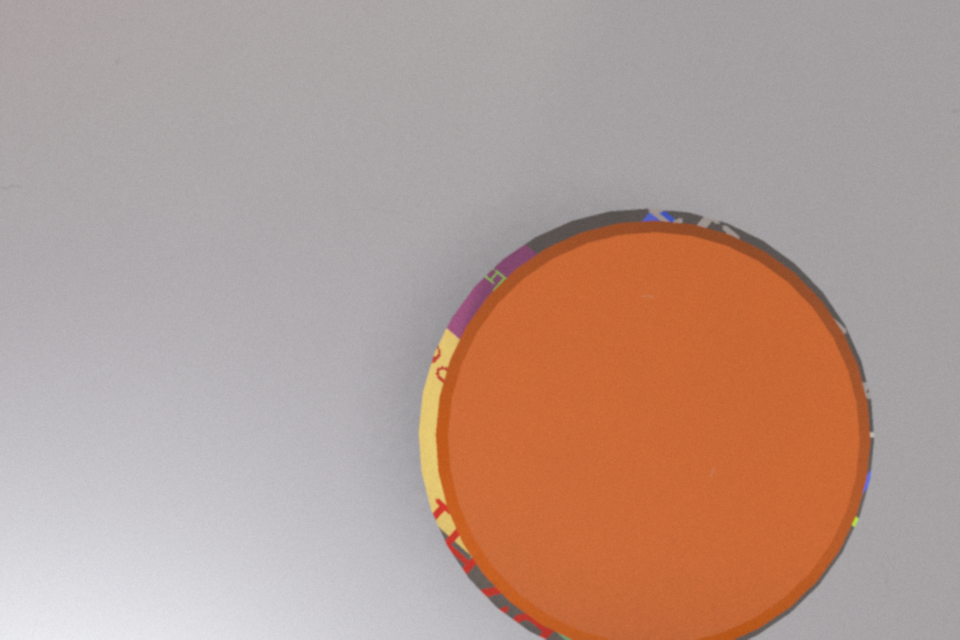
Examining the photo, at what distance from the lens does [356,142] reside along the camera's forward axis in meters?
0.598

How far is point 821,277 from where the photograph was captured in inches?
23.54

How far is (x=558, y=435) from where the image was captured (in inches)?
18.44

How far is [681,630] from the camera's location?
46.8 cm

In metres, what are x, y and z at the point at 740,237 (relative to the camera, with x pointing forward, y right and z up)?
(0.488, 0.043, 0.014)

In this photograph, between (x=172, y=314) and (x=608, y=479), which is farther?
(x=172, y=314)

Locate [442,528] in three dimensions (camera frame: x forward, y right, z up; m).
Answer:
(0.488, -0.006, -0.035)

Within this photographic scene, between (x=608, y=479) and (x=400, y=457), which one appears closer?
(x=608, y=479)

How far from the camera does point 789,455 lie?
1.537 ft

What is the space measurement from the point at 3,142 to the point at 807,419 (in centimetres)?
20.5

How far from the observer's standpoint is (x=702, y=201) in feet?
1.963

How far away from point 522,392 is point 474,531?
0.077 feet

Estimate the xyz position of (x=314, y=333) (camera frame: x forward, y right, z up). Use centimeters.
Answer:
(59.8, -3.4, -0.3)

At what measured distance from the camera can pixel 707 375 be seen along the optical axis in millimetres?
469

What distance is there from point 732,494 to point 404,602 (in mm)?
143

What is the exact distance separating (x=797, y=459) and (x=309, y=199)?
0.532ft

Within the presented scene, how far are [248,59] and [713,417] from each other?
0.170 m

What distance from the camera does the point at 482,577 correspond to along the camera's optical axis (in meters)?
0.486

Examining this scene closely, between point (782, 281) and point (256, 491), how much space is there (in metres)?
0.164

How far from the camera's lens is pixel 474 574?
1.597ft
